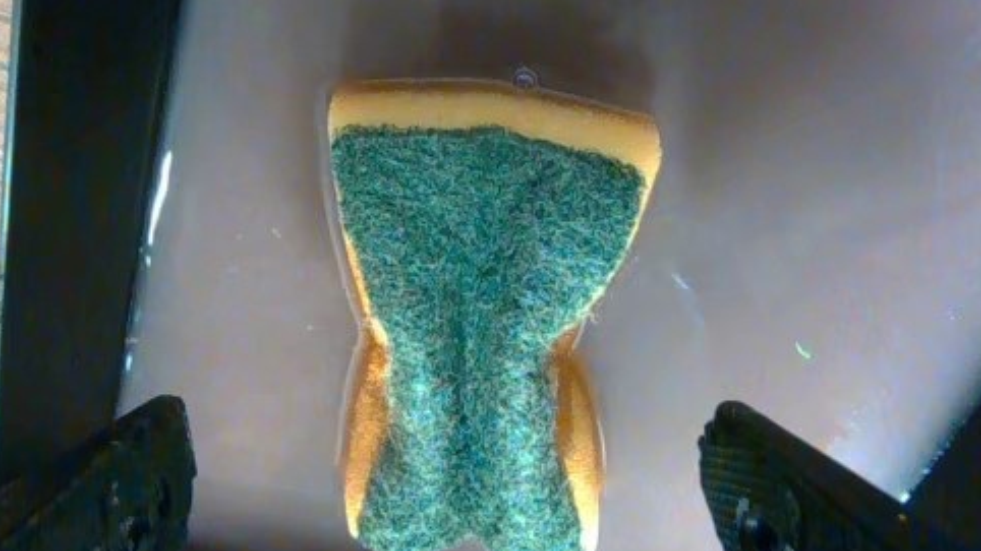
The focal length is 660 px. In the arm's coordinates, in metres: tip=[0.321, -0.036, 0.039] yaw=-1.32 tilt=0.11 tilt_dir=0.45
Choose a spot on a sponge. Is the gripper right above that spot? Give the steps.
Sponge: at (495, 175)
Going straight down, the gripper lands at: (446, 357)
Offset right in the image ≈ 0.008 m
Offset up in the image ≈ 0.032 m
Image right, in the arm's axes = (cos(yaw), sin(yaw)) = (cos(-1.32), sin(-1.32)) = (0.248, -0.969)
Image up, in the arm's axes = (-sin(yaw), cos(yaw)) = (0.969, 0.248)
Move = offset right × image right + offset up × image up = 0.008 × (0.248, -0.969) + 0.032 × (0.969, 0.248) = (0.033, 0.000) m
New position = tip + move = (0.321, -0.036) + (0.033, 0.000) = (0.354, -0.036) m
Distance to move = √(0.033² + 0.000²) = 0.033 m
Lined up (within 0.02 m)? 0.033 ≥ 0.02, so no
